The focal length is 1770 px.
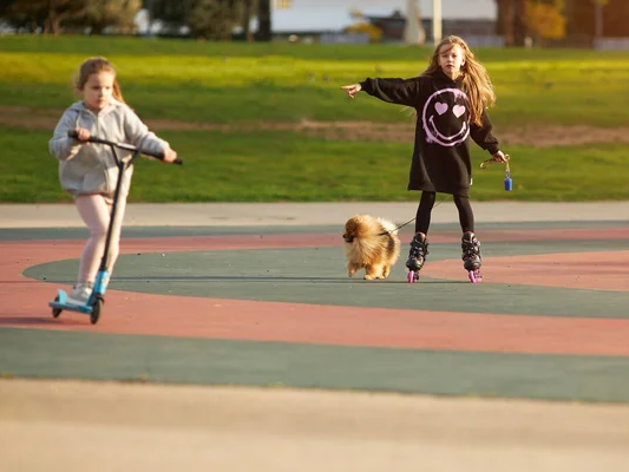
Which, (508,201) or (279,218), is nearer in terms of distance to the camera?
(279,218)

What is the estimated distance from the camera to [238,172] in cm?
3338

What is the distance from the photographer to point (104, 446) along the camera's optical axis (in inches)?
285

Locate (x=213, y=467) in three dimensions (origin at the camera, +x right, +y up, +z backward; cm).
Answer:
(-39, -89, -680)

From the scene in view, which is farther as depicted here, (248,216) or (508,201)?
(508,201)

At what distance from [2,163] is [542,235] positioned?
15.8m

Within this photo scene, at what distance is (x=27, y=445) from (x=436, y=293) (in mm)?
6809

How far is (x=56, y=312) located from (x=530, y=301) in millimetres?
3594

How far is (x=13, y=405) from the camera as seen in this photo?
8305 mm

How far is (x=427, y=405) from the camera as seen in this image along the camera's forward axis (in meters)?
8.33

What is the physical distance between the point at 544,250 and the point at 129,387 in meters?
10.2

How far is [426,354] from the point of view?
33.3 ft

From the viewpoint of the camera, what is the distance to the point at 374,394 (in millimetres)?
8623

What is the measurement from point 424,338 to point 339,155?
25.3 metres

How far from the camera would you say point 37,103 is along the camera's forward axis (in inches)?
1659

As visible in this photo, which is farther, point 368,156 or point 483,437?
point 368,156

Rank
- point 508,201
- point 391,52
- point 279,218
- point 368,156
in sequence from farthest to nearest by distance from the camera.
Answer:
point 391,52 → point 368,156 → point 508,201 → point 279,218

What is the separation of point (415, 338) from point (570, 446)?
3.60 metres

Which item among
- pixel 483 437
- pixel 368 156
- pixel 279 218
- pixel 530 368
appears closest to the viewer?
pixel 483 437

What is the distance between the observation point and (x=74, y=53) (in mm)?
52729

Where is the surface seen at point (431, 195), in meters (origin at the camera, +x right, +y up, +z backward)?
(0.97, 0.34, -14.62)

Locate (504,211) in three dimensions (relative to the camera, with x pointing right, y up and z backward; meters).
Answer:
(2.73, 0.35, -25.45)

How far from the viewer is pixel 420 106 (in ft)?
47.0
